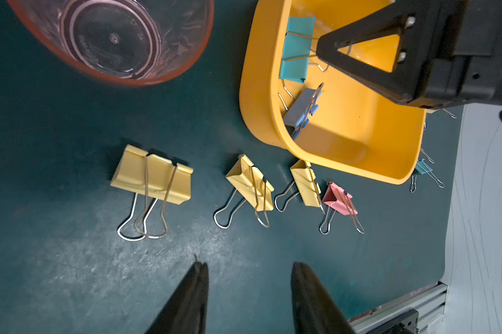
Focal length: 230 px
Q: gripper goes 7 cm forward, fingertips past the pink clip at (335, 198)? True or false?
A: false
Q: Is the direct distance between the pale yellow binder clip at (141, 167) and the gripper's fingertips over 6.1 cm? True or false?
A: true
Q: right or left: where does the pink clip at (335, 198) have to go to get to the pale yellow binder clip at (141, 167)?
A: left
